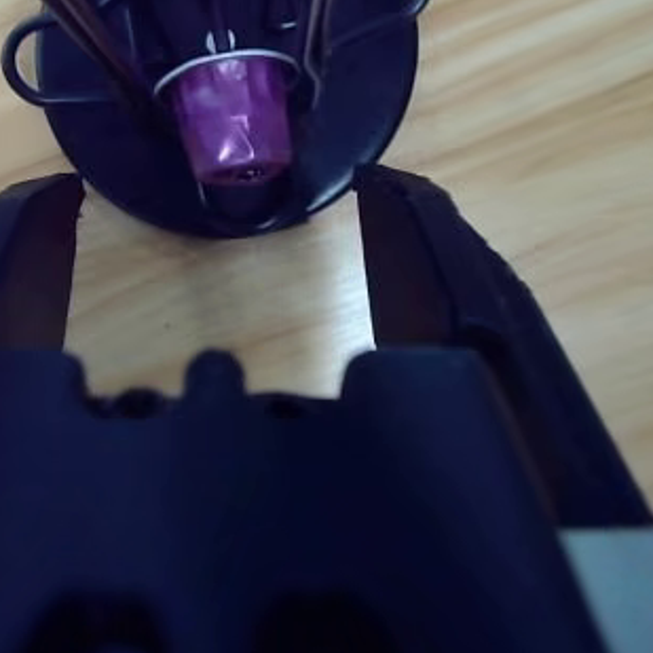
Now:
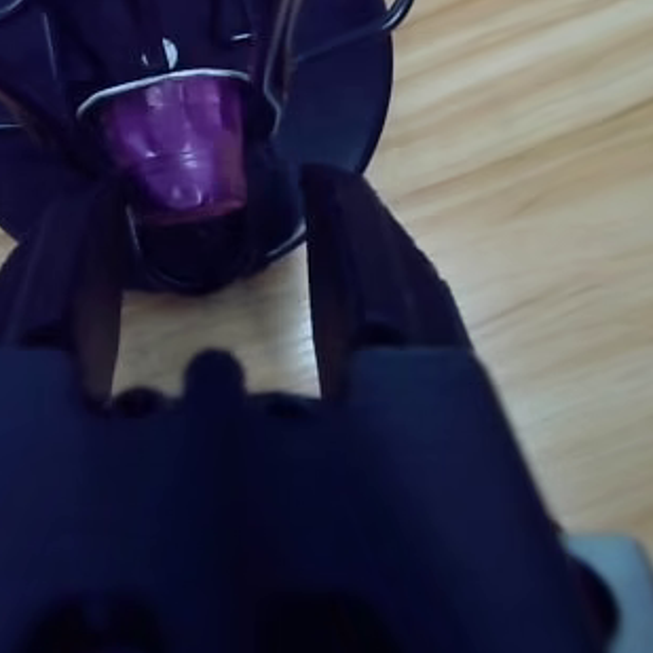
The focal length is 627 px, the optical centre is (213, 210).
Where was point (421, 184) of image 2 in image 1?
[443, 149]
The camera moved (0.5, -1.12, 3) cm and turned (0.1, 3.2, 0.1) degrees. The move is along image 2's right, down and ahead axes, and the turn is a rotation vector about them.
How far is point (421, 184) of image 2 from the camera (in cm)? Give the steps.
Same point in image 1: (443, 149)
Lens distortion: small
Without the rotation = (443, 149) rotated by (-0.1, -3.2, -0.1) degrees = (404, 151)
Shift in y = 151 - 184 = -33 px
Pixels from centre = 151 - 210 = -59 px
Depth = (focal length * move down - pixels from centre * move ahead) / shift = (627 * (-1.12) - (-59) * 3) / (-33) = (-702.24 - (-177)) / (-33) = -525.24 / (-33) = 15.9 cm
